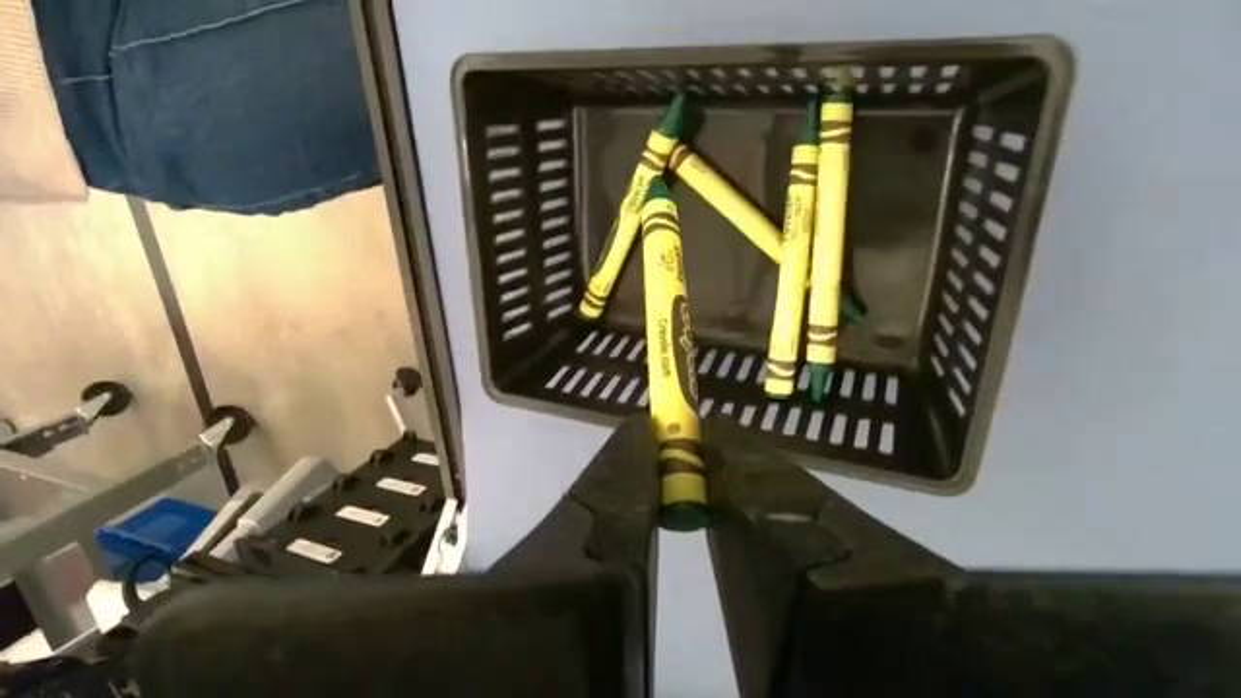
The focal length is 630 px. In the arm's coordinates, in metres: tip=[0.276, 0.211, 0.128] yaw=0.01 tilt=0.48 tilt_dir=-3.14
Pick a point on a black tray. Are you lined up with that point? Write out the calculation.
Black tray: at (1009, 233)
Where the gripper would land: (804, 305)
Error right in the image: about 0.048 m
Error up in the image: about 0.031 m
Image right, in the arm's axes = (cos(yaw), sin(yaw)) = (cos(0.01), sin(0.01)) = (1.000, 0.010)
Image up, in the arm's axes = (-sin(yaw), cos(yaw)) = (-0.010, 1.000)
Move = error right * image right + error up * image up = 0.048 * (1.000, 0.010) + 0.031 * (-0.010, 1.000) = (0.048, 0.031) m
Target = tip + move = (0.276, 0.211) + (0.048, 0.031) = (0.324, 0.242) m
Distance to move = sqrt(0.048^2 + 0.031^2) = 0.057 m
Lined up (within 0.02 m)? 0.057 >= 0.02, so no
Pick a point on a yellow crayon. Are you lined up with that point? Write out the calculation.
Yellow crayon: at (669, 349)
Where the gripper would land: (804, 305)
Error right in the image: about -0.006 m
Error up in the image: about 0.015 m (measured parallel to the ground, though from here the point appears below the landing spot)
Image right, in the arm's axes = (cos(yaw), sin(yaw)) = (cos(0.01), sin(0.01)) = (1.000, 0.010)
Image up, in the arm's axes = (-sin(yaw), cos(yaw)) = (-0.010, 1.000)
Move = error right * image right + error up * image up = -0.006 * (1.000, 0.010) + 0.015 * (-0.010, 1.000) = (-0.006, 0.015) m
Target = tip + move = (0.276, 0.211) + (-0.006, 0.015) = (0.270, 0.226) m
Distance to move = sqrt((-0.006)^2 + 0.015^2) = 0.016 m
Lined up (within 0.02 m)? 0.016 < 0.02, so yes
